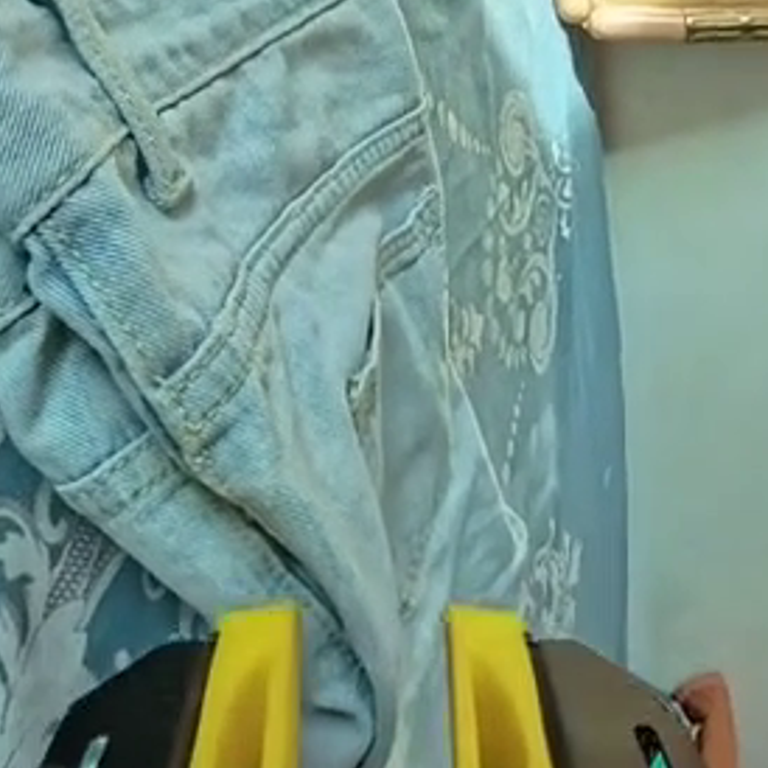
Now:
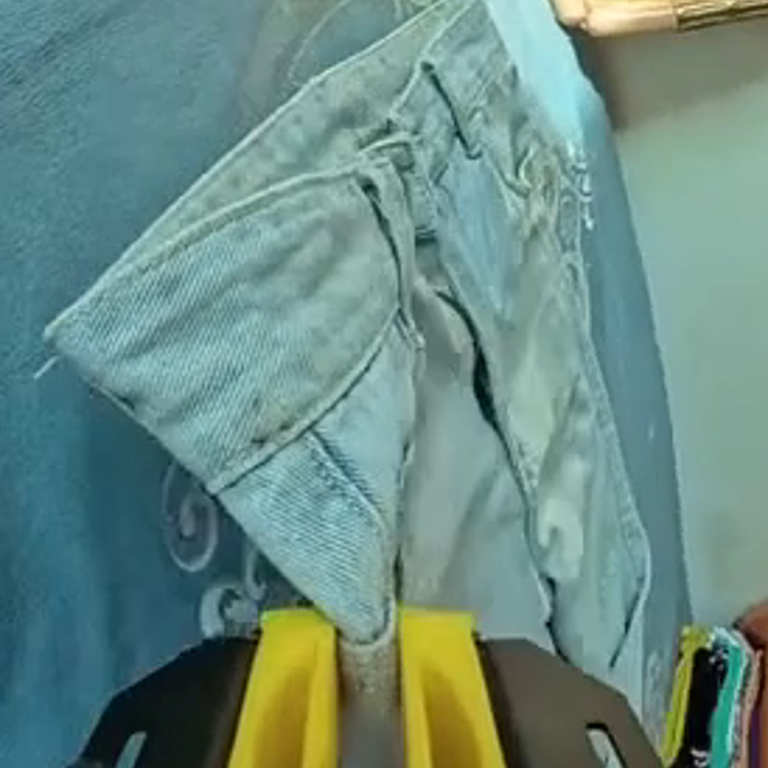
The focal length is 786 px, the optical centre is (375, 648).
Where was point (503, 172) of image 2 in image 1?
[473, 132]
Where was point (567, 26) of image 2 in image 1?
[567, 22]
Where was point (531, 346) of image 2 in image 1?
[486, 339]
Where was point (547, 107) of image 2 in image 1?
[535, 96]
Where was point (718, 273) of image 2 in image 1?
[694, 313]
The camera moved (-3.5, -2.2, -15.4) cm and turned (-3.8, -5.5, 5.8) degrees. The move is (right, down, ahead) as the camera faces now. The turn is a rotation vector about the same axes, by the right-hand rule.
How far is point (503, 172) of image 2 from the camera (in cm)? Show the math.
In image 1: (473, 132)
Lens distortion: too large to triangulate
Estimated depth ≈ 70.2 cm
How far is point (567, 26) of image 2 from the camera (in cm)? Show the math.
In image 1: (567, 22)
Lens distortion: too large to triangulate
Estimated depth ≈ 94.6 cm
